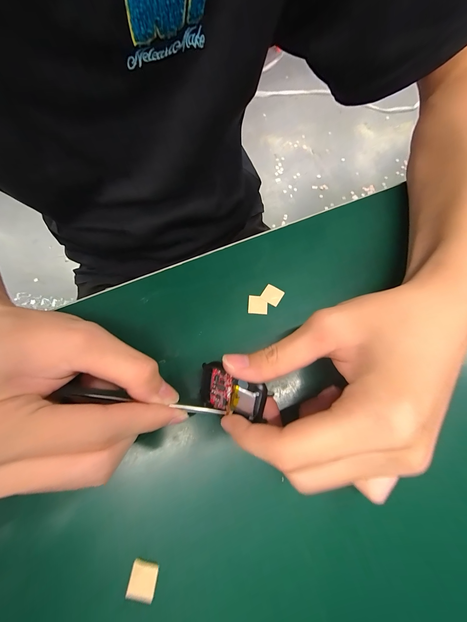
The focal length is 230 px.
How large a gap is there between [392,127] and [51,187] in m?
1.727

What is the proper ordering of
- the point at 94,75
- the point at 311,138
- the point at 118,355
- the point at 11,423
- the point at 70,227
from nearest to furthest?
the point at 11,423 < the point at 118,355 < the point at 94,75 < the point at 70,227 < the point at 311,138

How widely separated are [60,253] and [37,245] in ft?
0.134

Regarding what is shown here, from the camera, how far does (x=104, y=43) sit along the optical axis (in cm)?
18.4

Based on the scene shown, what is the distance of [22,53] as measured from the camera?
176 mm

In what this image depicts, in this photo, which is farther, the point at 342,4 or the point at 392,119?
the point at 392,119

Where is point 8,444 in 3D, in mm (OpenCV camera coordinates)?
(-90, 53, 92)

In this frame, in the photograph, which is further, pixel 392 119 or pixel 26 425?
pixel 392 119

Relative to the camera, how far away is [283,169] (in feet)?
3.997

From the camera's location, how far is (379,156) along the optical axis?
4.080ft

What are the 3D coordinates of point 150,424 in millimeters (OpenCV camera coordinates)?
(-46, 63, 127)

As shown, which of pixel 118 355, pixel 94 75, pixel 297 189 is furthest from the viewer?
pixel 297 189

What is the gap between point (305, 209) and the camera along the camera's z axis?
3.794 ft

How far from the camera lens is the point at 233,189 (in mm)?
364

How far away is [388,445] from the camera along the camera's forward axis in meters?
0.090

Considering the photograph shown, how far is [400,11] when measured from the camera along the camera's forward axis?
0.532 feet

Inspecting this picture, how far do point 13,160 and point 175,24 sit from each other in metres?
0.193

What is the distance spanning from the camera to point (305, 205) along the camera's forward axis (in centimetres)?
116.2

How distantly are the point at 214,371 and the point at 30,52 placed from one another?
28.1 cm

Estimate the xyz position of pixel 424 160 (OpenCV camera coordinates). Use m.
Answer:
(0.156, -0.123, 0.187)

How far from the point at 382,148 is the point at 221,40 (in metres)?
1.487

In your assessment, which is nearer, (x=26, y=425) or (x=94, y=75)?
(x=26, y=425)

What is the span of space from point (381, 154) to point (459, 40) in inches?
55.04
